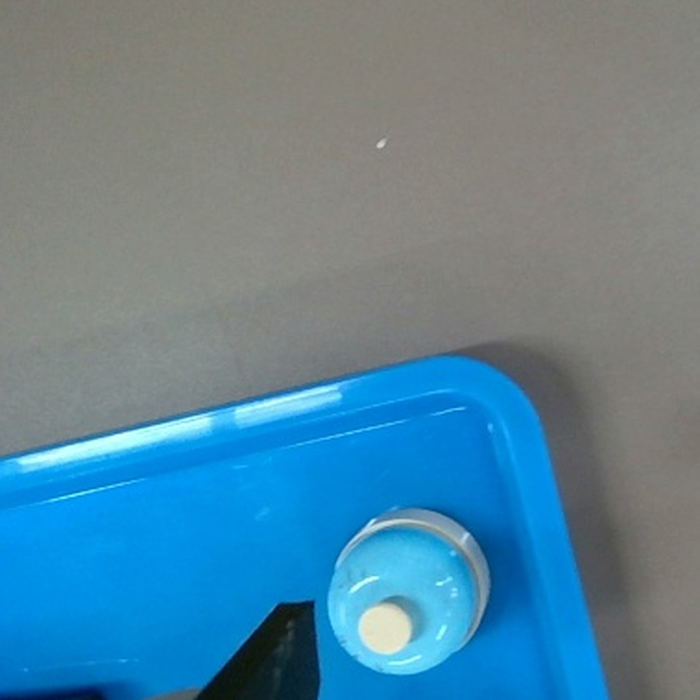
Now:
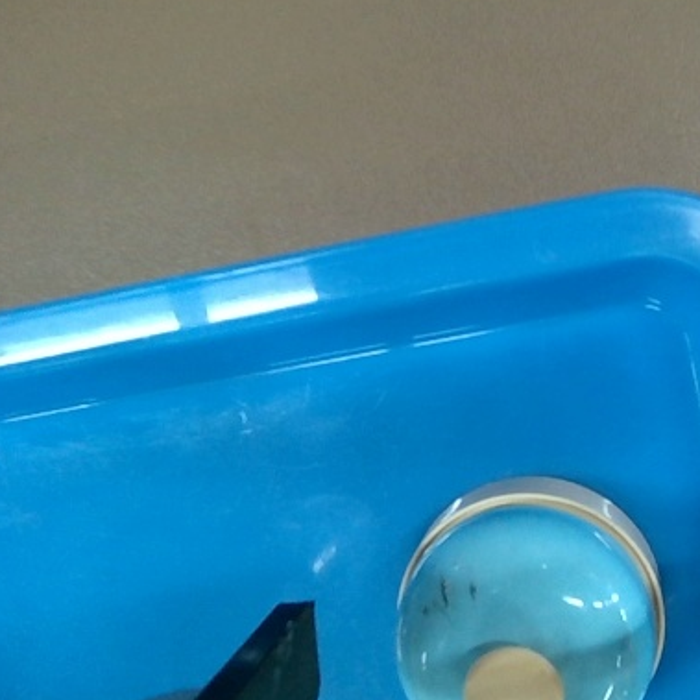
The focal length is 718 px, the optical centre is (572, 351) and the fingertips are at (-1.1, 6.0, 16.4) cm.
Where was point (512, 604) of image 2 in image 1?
[385, 581]
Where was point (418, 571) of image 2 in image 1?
[340, 565]
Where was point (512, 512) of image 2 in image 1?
[391, 531]
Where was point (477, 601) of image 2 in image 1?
[367, 580]
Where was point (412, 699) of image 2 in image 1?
[338, 636]
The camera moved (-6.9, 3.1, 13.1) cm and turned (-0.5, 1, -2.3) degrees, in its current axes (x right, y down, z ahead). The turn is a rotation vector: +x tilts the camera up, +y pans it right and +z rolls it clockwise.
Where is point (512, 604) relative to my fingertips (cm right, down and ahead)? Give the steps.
Match in image 1: (385, 581)
Lens distortion: small
Corrected for the turn = (385, 581) rotated by (0.5, -1, 2.3) degrees = (363, 567)
Parallax in x = 363 − 512 = -149 px
Pixels from centre = 363 − 572 = -209 px
Depth = (focal length × move right − pixels from centre × move ahead) ÷ parallax = (718 × (-6.9) − (-209) × 13.1) ÷ (-149) = (-4954.2 − (-2737.9)) ÷ (-149) = -2216.3 ÷ (-149) = 14.9 cm
Right of the camera = (x − centre x) × depth ÷ focal length = (512 − 572) × 14.9 ÷ 718 = -1.2 cm
Down from the camera = (y − centre y) × depth ÷ focal length = (604 − 351) × 14.9 ÷ 718 = 5.3 cm
From the fingertips = (right, down, depth) − fingertips = (-1.2, 5.3, 14.9) − (-1.1, 6.0, 16.4) = (-0.1, -0.7, -1.5) cm
Would closing now pinch that exact spot? yes
